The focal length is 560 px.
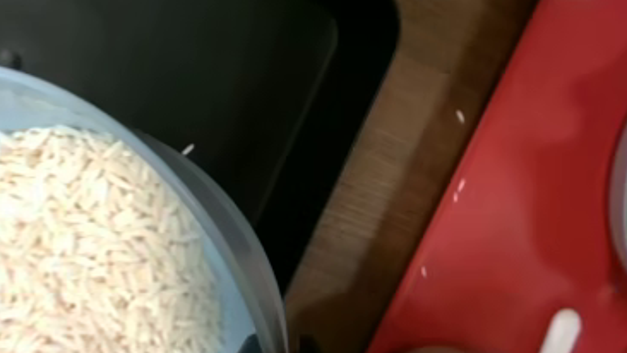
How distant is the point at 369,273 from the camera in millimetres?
297

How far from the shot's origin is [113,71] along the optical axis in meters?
0.227

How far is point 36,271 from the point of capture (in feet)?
0.352

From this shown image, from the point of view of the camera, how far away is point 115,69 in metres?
0.227

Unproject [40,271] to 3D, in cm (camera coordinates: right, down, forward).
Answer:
(-5.4, 1.9, 10.7)

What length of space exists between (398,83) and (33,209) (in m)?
0.208

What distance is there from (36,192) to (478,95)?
24.6cm

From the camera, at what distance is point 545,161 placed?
324 mm

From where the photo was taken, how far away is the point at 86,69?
0.223 m

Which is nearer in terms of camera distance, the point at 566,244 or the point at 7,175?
the point at 7,175

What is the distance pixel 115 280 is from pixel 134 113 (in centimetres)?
13.9

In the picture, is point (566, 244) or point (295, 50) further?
point (566, 244)

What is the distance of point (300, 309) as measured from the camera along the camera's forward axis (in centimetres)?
28.5

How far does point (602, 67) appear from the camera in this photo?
0.328 m

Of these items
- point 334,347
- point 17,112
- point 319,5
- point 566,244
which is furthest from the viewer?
point 566,244

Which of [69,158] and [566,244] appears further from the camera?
[566,244]

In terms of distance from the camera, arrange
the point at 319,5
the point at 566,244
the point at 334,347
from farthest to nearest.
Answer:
the point at 566,244
the point at 334,347
the point at 319,5

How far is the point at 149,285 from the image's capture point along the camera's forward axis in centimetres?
10.8

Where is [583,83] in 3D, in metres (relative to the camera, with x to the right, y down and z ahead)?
(0.155, -0.054, 0.325)

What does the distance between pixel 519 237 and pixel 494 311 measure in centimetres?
4.5

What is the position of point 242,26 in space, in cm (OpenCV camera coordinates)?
(-3.2, -6.7, 24.5)

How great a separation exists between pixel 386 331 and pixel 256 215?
0.331 ft

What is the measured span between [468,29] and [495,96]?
38 millimetres
